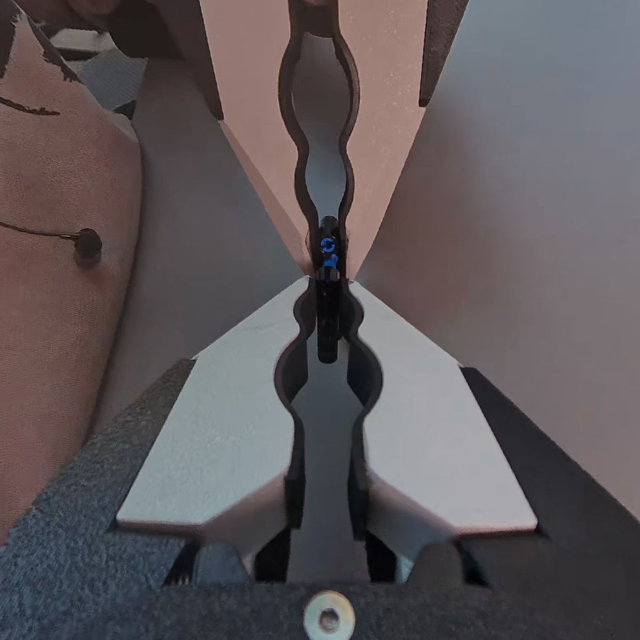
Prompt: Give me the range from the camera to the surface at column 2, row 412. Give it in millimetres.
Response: That's 195 millimetres.

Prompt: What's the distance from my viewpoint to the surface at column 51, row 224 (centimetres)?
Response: About 21.9 centimetres from the camera.

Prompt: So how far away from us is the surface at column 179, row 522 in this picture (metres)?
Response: It's about 0.064 metres away.

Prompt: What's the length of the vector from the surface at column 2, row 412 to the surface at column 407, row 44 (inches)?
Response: About 8.6 inches apart.

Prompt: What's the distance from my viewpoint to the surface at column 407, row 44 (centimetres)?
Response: 12.0 centimetres.

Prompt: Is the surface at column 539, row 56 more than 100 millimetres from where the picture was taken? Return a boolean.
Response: true

